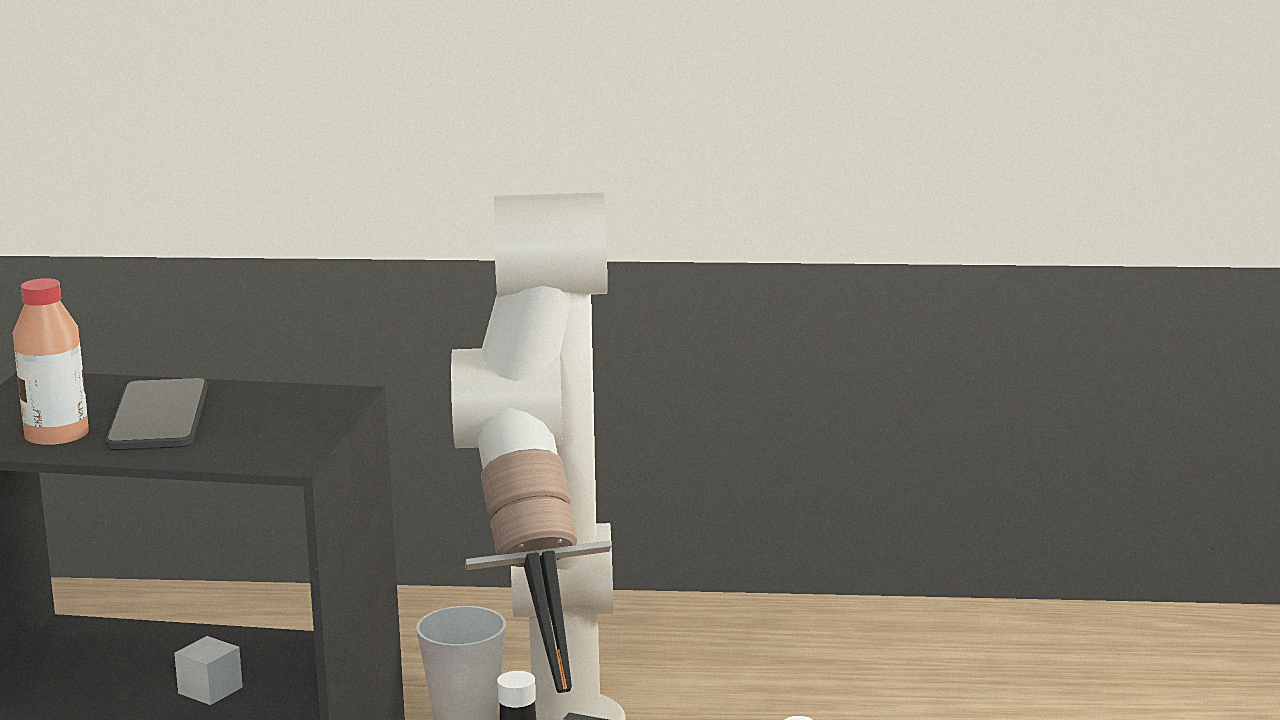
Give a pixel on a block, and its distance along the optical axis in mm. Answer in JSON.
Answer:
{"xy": [208, 670], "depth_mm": 1963}

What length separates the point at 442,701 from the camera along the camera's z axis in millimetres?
2399

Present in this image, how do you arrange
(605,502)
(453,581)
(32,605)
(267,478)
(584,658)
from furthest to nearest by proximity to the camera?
(605,502) → (453,581) → (584,658) → (32,605) → (267,478)

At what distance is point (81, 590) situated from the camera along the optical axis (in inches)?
108.77

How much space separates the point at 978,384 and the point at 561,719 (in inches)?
134.68

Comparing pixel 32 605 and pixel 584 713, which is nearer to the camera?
pixel 32 605

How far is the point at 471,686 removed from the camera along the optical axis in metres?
2.386

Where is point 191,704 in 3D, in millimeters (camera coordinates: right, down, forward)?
(-375, 288, 1975)

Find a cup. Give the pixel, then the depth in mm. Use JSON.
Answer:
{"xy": [462, 661], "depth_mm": 2371}

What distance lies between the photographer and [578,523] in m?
2.255

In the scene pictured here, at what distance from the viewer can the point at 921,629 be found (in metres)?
2.625

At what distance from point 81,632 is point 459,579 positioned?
255.7 centimetres

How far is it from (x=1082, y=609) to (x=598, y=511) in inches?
93.19

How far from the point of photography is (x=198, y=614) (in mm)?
2696

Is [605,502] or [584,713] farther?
[605,502]

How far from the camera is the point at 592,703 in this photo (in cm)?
235.1

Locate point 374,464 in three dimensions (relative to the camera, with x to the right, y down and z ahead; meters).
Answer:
(-0.223, 0.088, 1.987)

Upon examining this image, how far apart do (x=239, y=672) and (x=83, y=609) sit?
78.0cm

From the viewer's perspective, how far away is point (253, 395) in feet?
6.546
